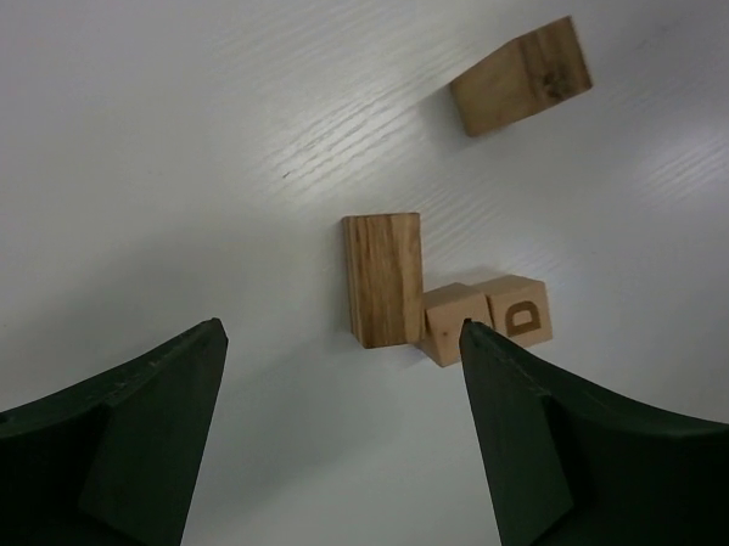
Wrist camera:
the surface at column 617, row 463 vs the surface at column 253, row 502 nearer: the surface at column 617, row 463
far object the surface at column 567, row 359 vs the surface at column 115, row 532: the surface at column 567, row 359
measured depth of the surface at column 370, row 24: 22.3 cm
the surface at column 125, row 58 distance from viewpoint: 20.3 cm
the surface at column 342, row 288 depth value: 23.5 cm
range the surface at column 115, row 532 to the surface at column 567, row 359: 24.4 cm
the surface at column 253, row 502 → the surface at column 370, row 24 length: 24.0 cm
